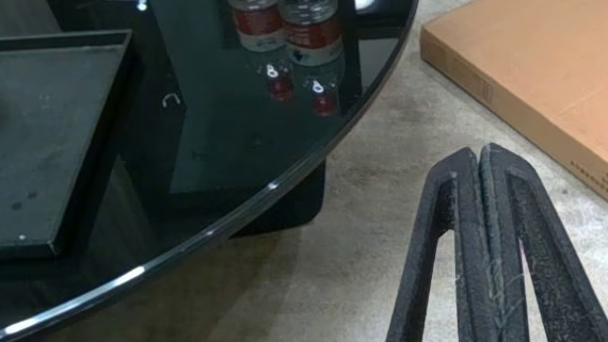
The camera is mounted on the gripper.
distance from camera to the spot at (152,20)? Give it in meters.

Around 0.686 m.

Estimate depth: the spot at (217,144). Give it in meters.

Around 0.548 m.

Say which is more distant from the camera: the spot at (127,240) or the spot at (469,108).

The spot at (469,108).

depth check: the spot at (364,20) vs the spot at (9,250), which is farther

The spot at (364,20).

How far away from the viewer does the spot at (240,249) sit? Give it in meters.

Around 1.040 m.

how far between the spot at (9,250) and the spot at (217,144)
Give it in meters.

Around 0.158 m.

